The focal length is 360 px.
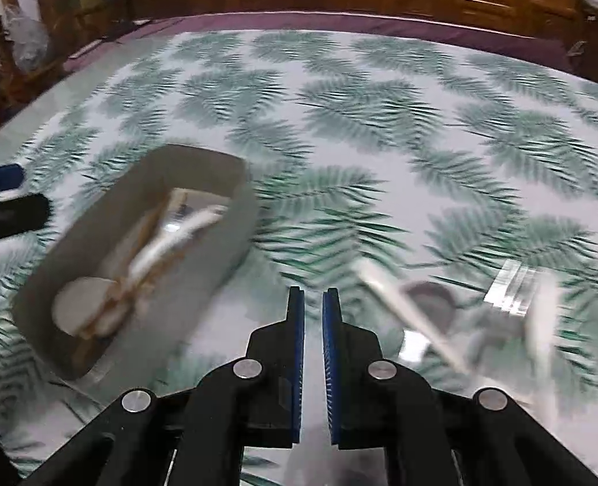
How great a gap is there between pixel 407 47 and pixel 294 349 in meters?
0.607

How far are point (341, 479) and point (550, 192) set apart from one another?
1.010ft

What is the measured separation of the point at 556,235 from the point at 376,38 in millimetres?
506

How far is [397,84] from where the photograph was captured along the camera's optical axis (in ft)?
1.445

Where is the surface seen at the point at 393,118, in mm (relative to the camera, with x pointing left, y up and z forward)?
(-110, 144, 385)

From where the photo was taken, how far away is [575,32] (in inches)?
29.70

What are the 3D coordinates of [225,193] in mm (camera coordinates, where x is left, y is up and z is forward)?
(67, 44, 315)

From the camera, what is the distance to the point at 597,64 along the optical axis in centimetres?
55.8

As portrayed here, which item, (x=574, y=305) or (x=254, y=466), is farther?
(x=574, y=305)

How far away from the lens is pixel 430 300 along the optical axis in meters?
0.235

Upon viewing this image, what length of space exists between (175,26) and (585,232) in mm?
1643

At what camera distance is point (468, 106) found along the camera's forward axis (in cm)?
39.1

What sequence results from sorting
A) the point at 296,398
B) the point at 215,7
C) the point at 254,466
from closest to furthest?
1. the point at 296,398
2. the point at 254,466
3. the point at 215,7

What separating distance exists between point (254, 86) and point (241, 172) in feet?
0.884

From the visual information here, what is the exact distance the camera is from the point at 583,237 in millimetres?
242

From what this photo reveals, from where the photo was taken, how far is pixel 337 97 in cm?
43.1

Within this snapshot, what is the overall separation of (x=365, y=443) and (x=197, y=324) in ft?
0.640

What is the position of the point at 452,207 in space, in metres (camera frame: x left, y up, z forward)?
(-0.132, 0.029, 0.287)

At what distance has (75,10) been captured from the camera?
51.49 inches

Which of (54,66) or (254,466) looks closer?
(254,466)

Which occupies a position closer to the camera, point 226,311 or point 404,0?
point 226,311

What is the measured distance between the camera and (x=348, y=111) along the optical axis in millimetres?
404

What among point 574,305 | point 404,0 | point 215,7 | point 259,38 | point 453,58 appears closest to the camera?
point 574,305
